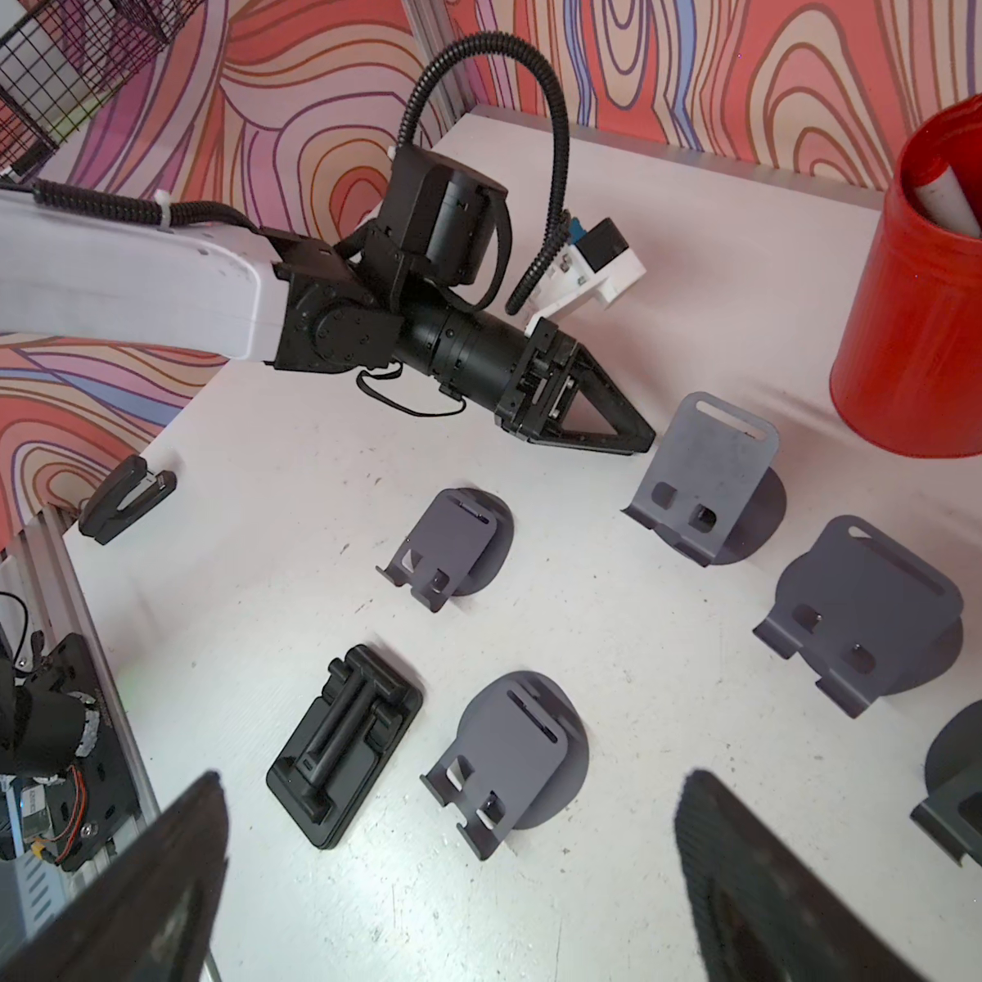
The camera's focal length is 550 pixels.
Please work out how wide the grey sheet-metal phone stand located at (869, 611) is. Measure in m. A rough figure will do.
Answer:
0.10 meters
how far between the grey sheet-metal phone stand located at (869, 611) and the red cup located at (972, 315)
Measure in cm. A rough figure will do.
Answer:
14 centimeters
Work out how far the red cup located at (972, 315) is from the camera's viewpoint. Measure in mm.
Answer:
256 millimeters
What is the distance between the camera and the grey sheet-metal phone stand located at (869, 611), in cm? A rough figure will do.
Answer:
27 centimeters
